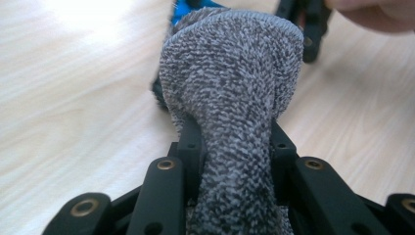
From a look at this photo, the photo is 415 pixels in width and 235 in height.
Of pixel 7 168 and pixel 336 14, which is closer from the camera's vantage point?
pixel 7 168

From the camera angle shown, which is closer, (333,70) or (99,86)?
(99,86)

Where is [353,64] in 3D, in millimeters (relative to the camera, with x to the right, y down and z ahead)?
(178, -65, 256)

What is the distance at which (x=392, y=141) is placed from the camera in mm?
216

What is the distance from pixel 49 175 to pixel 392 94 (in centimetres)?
34.7

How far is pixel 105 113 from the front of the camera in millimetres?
174

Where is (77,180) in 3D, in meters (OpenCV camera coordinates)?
(-0.092, 0.044, 0.149)

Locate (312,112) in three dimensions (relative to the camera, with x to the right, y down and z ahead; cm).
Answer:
(10.6, -0.6, 21.3)

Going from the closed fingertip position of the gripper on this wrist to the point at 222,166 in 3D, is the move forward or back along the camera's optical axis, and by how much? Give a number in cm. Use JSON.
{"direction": "back", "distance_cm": 4.6}

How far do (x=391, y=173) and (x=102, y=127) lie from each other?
10.35 inches

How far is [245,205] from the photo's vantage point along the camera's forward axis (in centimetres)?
6.4

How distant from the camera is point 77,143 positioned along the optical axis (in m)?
0.159

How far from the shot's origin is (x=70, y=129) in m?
0.163

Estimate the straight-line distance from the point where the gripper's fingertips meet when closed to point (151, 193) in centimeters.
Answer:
6.3

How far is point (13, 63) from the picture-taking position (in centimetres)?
17.7

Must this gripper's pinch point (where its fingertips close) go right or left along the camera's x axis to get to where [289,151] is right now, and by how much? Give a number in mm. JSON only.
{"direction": "right", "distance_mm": 18}

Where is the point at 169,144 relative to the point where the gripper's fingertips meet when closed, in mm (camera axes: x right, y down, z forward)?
(-40, 14, 59)

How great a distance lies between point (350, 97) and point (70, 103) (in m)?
0.275

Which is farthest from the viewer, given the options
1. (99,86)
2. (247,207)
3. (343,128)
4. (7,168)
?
(343,128)

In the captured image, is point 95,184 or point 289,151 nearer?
point 289,151

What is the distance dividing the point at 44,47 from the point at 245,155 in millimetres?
213

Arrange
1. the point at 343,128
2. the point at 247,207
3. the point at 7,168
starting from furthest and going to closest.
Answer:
1. the point at 343,128
2. the point at 7,168
3. the point at 247,207

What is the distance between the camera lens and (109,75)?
0.621 feet

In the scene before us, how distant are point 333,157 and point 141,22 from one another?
23.3cm

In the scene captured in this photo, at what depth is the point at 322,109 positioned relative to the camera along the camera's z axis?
0.217m

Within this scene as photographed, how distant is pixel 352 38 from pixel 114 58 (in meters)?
0.295

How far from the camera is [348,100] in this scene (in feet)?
0.751
